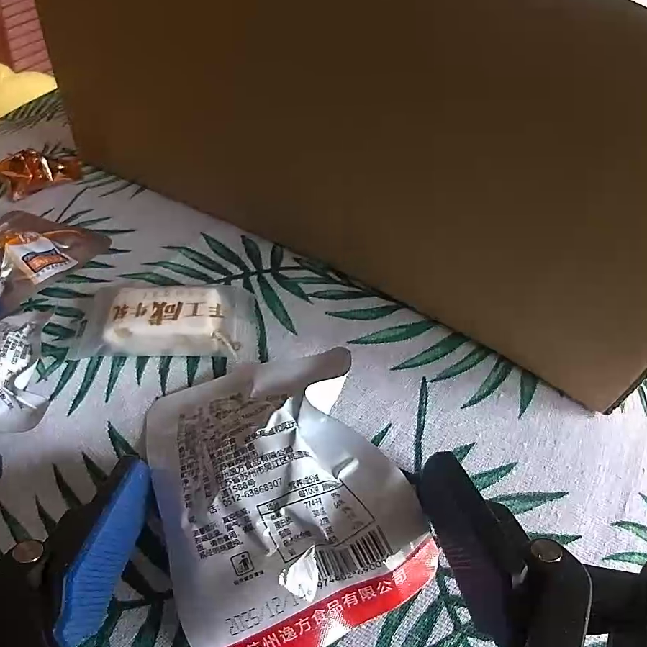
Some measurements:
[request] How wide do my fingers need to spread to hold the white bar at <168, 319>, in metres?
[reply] 0.024 metres
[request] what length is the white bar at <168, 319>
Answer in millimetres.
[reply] 60 millimetres
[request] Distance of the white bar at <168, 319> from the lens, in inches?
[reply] 5.5 inches
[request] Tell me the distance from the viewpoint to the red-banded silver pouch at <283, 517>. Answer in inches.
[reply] 3.7 inches
